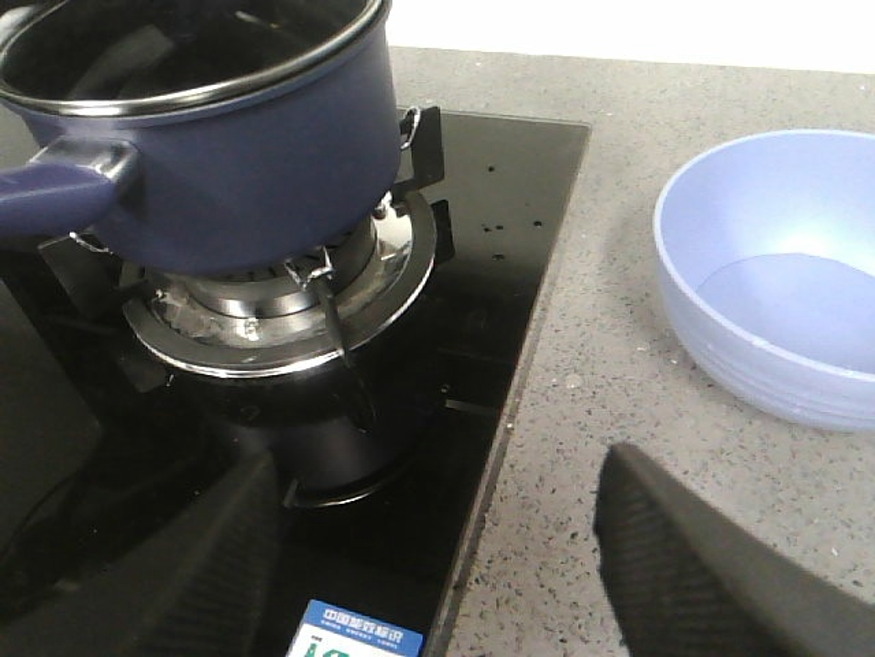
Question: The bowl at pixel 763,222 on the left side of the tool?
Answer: No

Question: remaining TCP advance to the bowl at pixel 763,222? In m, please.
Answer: 0.224

